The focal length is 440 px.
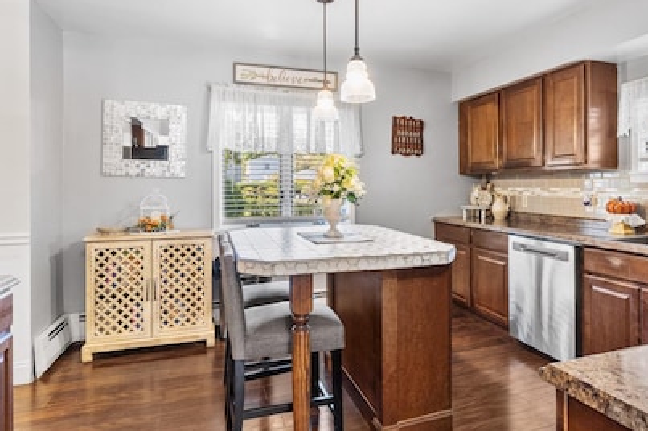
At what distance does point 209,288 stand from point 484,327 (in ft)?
7.46

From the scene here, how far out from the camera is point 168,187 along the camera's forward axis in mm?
3959

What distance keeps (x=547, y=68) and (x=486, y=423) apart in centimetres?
257

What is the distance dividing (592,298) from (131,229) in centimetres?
340

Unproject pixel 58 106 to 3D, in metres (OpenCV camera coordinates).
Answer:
(-2.05, -0.86, 3.58)

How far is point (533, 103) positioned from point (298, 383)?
2949mm

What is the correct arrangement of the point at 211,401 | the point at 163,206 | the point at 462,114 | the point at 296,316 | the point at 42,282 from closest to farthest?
the point at 296,316 → the point at 211,401 → the point at 42,282 → the point at 163,206 → the point at 462,114

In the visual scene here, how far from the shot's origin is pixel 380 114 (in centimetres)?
449

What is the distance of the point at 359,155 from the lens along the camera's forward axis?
14.5 ft

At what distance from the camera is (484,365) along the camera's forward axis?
119 inches

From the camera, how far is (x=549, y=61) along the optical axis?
322 cm

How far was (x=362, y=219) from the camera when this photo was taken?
452cm

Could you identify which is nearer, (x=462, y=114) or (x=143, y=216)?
(x=143, y=216)

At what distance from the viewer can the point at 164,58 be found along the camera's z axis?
12.7 feet

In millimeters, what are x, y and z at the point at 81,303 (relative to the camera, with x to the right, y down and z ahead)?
(-1912, 676, 3777)

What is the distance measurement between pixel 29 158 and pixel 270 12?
6.17 ft

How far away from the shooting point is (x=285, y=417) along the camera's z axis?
255cm

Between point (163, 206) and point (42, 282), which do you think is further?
point (163, 206)

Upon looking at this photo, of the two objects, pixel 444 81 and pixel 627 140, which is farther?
pixel 444 81

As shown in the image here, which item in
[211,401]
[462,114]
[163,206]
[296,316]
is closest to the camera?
[296,316]

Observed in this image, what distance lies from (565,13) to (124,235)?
364 centimetres

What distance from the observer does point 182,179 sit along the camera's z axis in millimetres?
3991

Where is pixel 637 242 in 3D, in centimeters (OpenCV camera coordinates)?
(207, 17, 278)
